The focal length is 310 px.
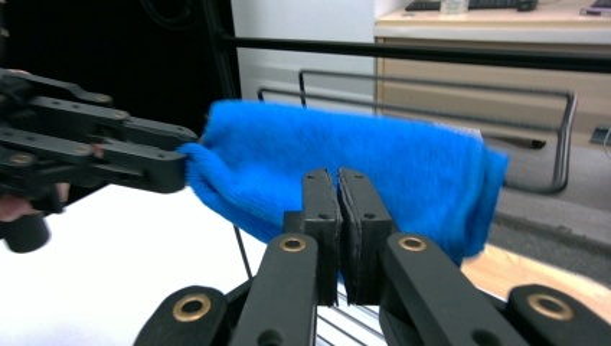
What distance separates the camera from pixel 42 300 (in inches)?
16.38

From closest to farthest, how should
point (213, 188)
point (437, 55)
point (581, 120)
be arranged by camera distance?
point (213, 188), point (437, 55), point (581, 120)

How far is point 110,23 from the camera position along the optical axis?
1.283 m

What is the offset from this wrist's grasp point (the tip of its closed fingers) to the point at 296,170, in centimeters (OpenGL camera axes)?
(-1.3, 0.7, -5.1)

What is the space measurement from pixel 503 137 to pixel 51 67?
7.317 feet

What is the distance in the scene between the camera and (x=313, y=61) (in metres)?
1.613

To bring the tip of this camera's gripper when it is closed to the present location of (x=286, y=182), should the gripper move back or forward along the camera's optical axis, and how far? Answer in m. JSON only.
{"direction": "forward", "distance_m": 0.055}

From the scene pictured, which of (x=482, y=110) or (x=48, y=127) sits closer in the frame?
(x=48, y=127)

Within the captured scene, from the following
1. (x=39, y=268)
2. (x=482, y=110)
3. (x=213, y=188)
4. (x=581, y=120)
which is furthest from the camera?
(x=482, y=110)

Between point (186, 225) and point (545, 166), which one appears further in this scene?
point (545, 166)

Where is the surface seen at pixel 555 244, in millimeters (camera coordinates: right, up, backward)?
(944, -270, -1170)

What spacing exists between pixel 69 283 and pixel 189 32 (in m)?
1.432

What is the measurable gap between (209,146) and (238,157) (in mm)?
21

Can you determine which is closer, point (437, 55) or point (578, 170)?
point (437, 55)

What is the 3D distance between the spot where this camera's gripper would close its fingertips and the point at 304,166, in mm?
51

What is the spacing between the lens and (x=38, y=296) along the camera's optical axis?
423 mm

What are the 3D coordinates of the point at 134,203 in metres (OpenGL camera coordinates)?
(-0.318, -0.059, -0.584)

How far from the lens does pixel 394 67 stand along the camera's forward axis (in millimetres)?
1395

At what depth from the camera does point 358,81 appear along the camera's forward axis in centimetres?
151.9

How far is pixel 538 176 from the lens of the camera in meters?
1.502

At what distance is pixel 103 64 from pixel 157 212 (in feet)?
3.572

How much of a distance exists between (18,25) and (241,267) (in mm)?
1273

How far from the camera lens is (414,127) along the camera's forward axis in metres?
0.138

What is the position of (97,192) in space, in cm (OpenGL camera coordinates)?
(-41.8, -4.0, -62.7)

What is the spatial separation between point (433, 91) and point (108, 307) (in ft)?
4.390

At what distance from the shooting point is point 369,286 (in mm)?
77

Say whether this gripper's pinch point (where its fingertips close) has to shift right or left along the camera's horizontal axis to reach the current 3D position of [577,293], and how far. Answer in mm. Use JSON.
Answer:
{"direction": "right", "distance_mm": 312}
